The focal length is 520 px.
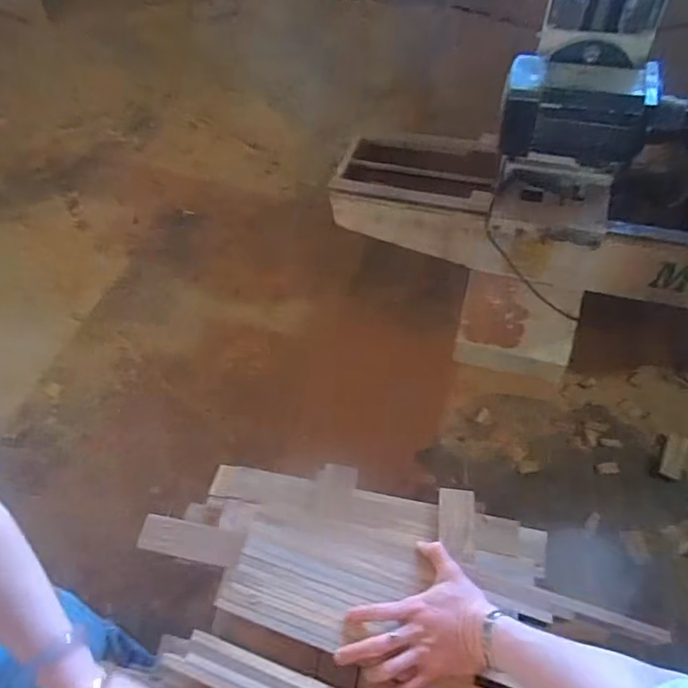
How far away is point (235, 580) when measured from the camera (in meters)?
0.625

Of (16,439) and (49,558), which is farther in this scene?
(16,439)

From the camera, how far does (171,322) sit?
5.619 feet

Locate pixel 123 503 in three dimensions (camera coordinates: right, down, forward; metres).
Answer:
(-0.559, 0.405, 1.327)

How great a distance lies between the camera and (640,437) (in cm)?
131.7

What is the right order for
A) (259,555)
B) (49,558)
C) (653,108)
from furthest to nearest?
(49,558)
(653,108)
(259,555)

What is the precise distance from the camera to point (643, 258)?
120.2 centimetres

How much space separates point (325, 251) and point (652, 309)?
0.975 meters

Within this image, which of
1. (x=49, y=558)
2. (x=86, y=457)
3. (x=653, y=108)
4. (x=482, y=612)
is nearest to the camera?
(x=482, y=612)

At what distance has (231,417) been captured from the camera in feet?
5.332

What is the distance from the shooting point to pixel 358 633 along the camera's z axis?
1.918 feet

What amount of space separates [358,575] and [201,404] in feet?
3.591

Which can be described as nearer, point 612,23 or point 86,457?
point 612,23

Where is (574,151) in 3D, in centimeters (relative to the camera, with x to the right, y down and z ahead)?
(45.0, -37.6, 102.4)

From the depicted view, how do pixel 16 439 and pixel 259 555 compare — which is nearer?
pixel 259 555

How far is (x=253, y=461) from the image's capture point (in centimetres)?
157.9

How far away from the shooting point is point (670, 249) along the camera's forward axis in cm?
116.3

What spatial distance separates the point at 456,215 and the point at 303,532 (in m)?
0.931

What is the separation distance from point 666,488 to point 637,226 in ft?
2.022

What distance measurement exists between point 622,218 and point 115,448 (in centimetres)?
142.9

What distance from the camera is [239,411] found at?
1.643m

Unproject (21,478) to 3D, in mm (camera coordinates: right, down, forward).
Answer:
(-835, 349, 1358)

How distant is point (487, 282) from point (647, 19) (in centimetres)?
64.4
